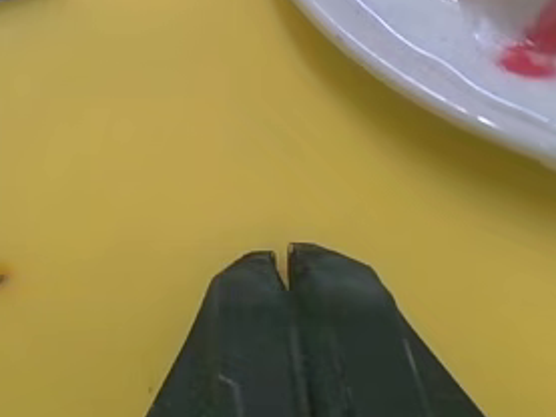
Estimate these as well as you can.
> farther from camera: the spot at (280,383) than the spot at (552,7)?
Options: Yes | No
No
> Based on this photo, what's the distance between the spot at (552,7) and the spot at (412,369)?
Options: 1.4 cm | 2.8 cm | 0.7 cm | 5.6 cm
5.6 cm
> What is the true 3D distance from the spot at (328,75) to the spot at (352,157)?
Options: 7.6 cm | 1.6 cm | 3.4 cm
1.6 cm
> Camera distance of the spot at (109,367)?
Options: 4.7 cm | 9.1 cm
9.1 cm
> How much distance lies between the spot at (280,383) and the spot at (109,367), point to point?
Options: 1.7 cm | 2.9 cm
2.9 cm
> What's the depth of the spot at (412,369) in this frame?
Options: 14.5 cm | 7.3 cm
7.3 cm
